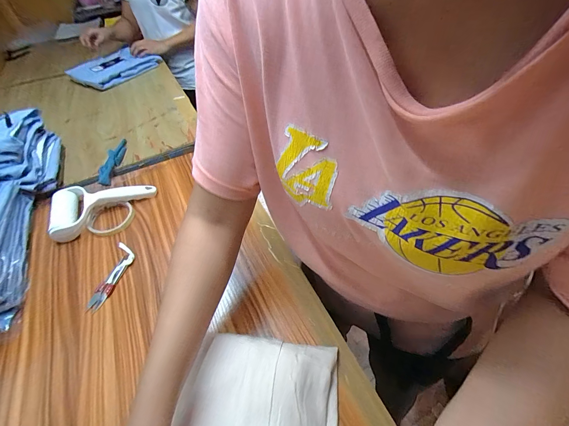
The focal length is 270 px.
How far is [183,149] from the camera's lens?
2.235ft

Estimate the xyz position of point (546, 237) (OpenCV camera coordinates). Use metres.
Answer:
(0.152, 0.014, 0.157)

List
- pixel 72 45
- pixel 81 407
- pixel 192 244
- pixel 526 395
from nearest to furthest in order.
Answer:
pixel 526 395 < pixel 192 244 < pixel 81 407 < pixel 72 45

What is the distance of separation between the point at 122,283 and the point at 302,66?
446 millimetres

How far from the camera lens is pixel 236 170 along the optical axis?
0.280 metres

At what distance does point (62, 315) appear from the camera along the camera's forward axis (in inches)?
16.50

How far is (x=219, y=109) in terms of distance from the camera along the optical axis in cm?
25.0

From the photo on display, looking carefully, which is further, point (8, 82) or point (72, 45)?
point (72, 45)

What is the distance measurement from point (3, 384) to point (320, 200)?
493 mm

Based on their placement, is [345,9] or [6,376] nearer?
[345,9]

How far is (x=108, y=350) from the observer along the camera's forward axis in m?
0.386

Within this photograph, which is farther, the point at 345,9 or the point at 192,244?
the point at 192,244

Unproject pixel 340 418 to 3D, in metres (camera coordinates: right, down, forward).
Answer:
(0.066, 0.241, 0.318)

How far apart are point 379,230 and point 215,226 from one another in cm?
18.0

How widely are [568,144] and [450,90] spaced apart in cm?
6.3

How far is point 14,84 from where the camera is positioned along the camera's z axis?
3.416ft

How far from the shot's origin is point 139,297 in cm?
43.9

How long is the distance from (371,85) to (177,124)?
69.7cm

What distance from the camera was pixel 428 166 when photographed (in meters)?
0.175

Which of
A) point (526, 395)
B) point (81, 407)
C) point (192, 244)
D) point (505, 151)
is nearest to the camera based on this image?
point (505, 151)

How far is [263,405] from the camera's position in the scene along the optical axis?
0.294 m

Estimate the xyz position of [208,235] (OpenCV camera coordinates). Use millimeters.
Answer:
(-87, 26, 309)

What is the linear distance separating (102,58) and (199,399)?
124.3 cm
